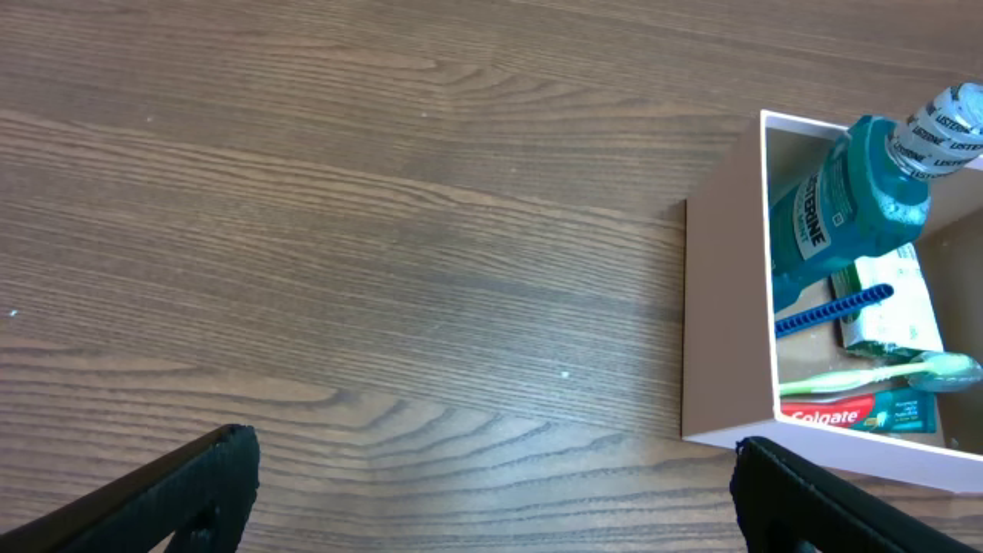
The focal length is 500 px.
(1) Tell me the distance from the camera to the toothpaste tube. Tell me briefly.
Solution: It's roughly 13 inches from the lens.
(2) Give the horizontal offset in the image from the fingertips to the bottle. Tell me briefly.
Solution: Roughly 7 inches right for the bottle.
(3) How far must the fingertips go to be at the green toothbrush? Tell me briefly.
Solution: 14 inches, roughly.
(4) tcp to the bottle along the approach axis, how far
Tell me briefly.
Solution: Something like 7 inches.
